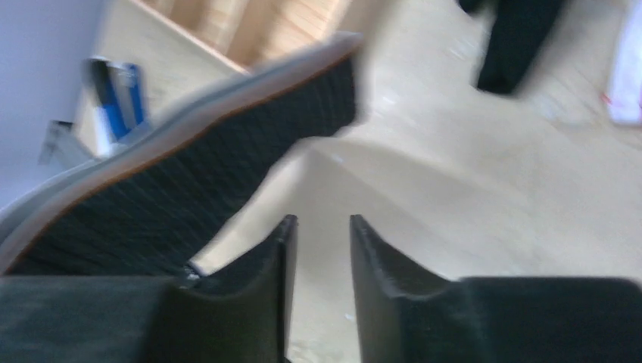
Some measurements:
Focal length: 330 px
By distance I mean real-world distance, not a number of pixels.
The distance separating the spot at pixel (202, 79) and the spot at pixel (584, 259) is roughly 44.4 cm.
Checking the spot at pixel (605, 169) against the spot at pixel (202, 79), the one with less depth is the spot at pixel (605, 169).
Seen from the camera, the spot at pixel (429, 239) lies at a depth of 29.8 cm.
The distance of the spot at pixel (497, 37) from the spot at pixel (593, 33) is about 6.4 cm.
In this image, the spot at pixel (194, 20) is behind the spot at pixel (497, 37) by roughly 16.0 cm.
